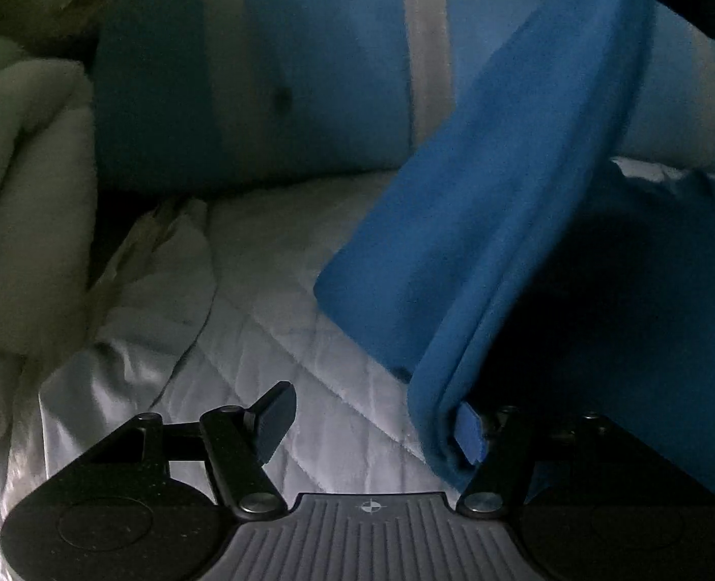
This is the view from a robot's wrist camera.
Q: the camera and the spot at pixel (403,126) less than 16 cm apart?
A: nope
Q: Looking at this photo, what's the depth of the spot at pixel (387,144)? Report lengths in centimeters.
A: 36.2 cm
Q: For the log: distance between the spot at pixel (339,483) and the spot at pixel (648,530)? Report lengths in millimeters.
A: 151 mm
